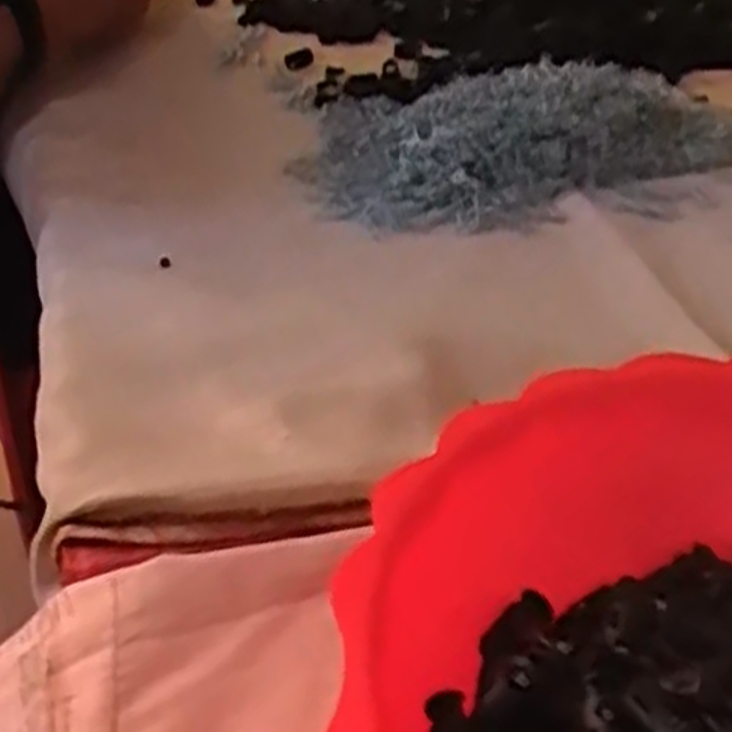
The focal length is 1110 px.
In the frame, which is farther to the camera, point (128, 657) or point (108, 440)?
point (108, 440)

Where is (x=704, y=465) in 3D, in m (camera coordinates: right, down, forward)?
(0.109, 0.032, 0.362)

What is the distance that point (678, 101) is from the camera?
65.6cm

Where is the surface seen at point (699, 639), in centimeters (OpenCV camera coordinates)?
(9.8, 8.0, 33.3)

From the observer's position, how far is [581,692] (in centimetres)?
30.2

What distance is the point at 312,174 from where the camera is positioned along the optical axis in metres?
0.625

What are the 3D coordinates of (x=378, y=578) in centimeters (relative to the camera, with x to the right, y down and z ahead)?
(0.3, 5.6, 29.7)

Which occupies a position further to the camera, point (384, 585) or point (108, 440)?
point (108, 440)

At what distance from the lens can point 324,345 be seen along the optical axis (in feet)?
1.601

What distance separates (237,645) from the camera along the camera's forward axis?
1.197 feet

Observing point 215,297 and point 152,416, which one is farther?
point 215,297

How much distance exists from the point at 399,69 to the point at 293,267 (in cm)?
24.0

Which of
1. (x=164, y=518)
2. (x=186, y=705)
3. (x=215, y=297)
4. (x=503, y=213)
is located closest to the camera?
(x=186, y=705)

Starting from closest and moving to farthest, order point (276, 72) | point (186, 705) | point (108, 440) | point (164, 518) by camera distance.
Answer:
point (186, 705), point (164, 518), point (108, 440), point (276, 72)

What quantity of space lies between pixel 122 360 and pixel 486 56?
0.370m

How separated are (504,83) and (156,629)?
15.22 inches

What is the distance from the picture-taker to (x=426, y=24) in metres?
0.800

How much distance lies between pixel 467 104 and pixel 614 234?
11.9 centimetres

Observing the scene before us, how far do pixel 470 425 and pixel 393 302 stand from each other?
0.599 feet

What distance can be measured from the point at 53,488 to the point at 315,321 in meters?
0.142

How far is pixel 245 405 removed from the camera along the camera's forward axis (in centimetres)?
45.0

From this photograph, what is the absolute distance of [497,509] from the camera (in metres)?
0.336

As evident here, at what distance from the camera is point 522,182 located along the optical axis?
1.981ft
